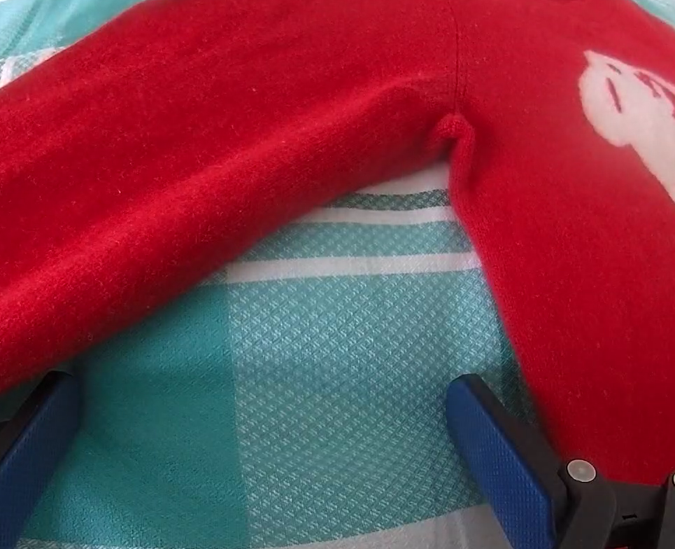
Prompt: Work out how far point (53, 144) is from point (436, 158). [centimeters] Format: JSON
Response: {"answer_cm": 12.3}

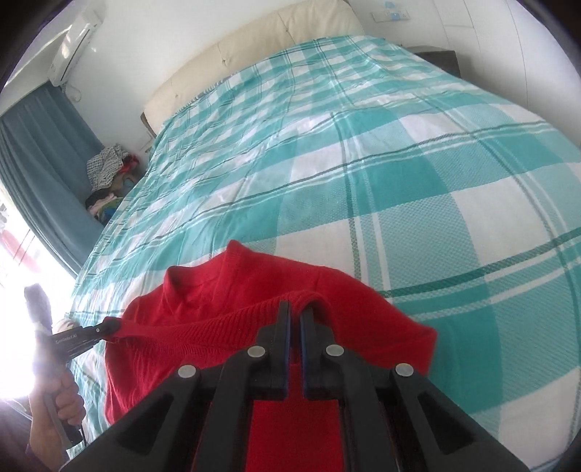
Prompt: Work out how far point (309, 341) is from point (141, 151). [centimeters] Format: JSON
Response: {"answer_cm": 239.7}

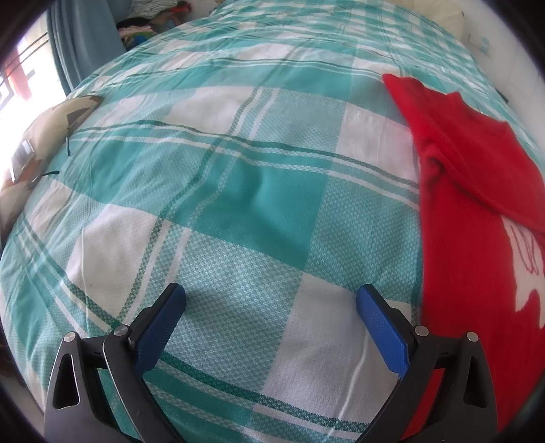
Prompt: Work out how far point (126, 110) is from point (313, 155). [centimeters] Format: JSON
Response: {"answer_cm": 27.6}

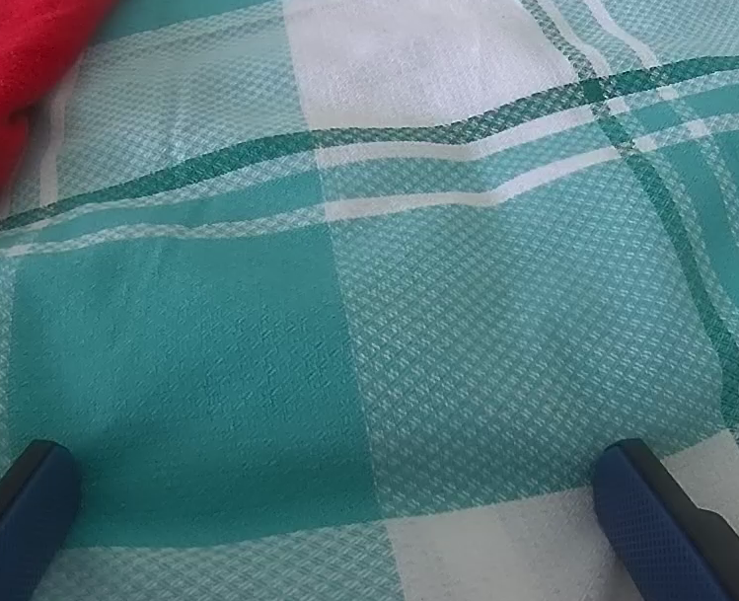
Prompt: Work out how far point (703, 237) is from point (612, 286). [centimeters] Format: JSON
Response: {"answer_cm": 2.9}

